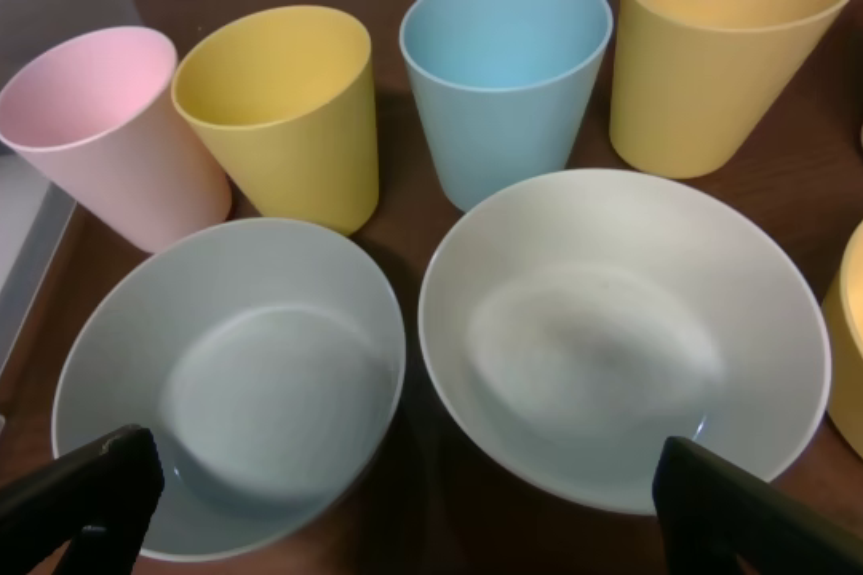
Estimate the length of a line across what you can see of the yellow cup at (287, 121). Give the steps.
Physical size: about 7.0 cm
Endpoints: (192, 126), (374, 117)
Apparent size = sqrt((374 - 192)^2 + (126 - 117)^2) = 182 px
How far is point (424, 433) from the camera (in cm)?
19.6
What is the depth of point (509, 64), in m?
0.241
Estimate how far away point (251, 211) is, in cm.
27.0
